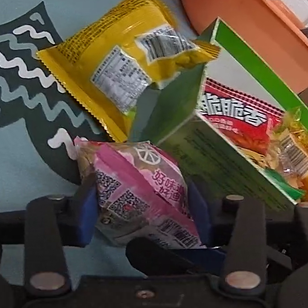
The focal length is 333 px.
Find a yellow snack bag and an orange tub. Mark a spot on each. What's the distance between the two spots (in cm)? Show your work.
Yellow snack bag: pixel (128, 59), depth ~ 21.1 cm
Orange tub: pixel (253, 23), depth ~ 44.1 cm
Gap across the image ~ 18.3 cm
Depth gap = 44.1 - 21.1 = 23.0 cm
Straight-line distance = sqrt(gap across the image**2 + depth gap**2) = sqrt(18.3**2 + 23.0**2) = 29.4 cm
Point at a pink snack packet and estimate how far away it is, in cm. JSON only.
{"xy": [142, 192], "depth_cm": 13.9}
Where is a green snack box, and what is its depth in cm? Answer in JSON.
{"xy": [226, 157], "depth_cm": 19.3}
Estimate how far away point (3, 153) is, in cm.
16.9
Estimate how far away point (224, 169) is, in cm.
19.8
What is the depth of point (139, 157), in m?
0.148
